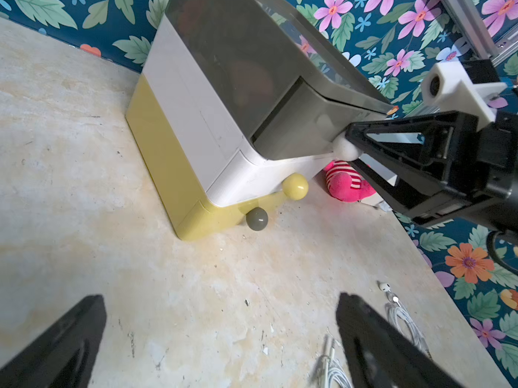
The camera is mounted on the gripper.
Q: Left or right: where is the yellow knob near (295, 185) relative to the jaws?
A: Right, that's it.
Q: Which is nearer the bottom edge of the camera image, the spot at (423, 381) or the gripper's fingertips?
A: The spot at (423, 381) is closer to the bottom edge than the gripper's fingertips.
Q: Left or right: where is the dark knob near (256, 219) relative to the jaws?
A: Right, that's it.
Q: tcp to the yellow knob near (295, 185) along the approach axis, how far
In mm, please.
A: It's 171 millimeters.
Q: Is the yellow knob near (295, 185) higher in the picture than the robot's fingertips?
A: Yes.
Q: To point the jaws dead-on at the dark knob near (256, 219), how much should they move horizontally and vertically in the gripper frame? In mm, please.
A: In the tool frame, pointing the fingers straight at the dark knob near (256, 219) calls for a shift of 38 millimeters to the right and 107 millimeters down.
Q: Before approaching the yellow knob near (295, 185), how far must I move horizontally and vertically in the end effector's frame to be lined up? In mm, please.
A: Move 75 millimeters to the right and 53 millimeters down.
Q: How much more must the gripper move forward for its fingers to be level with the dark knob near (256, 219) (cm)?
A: Looks like 18.6 centimeters.
